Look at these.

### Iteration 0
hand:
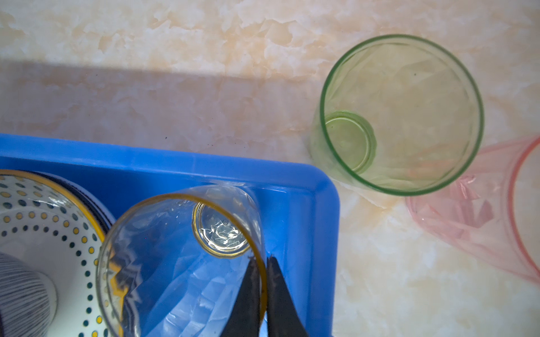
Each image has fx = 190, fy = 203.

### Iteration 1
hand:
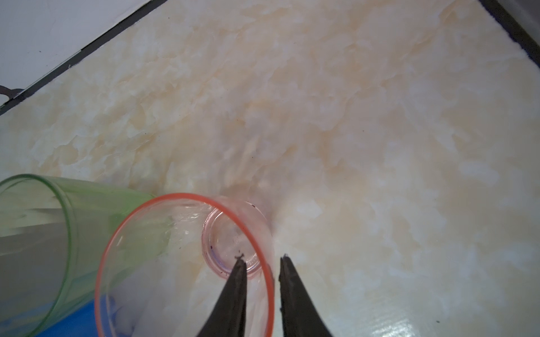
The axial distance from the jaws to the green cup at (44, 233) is 4.4 centimetres.
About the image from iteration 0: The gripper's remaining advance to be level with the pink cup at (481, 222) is 6.8 centimetres.

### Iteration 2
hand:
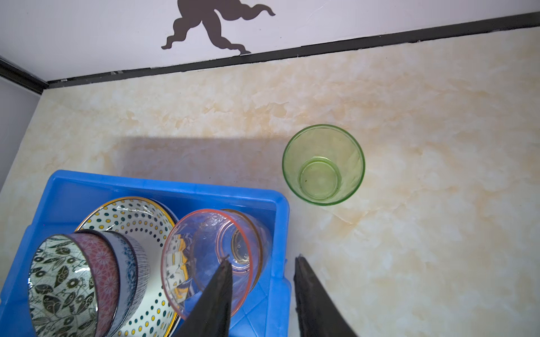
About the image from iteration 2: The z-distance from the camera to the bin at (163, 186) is 23.1 centimetres.

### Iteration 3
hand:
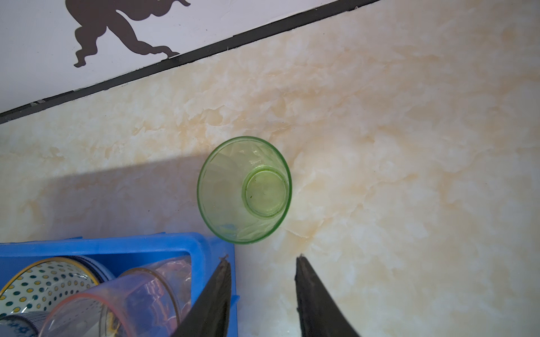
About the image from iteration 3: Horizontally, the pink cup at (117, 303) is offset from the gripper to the left.
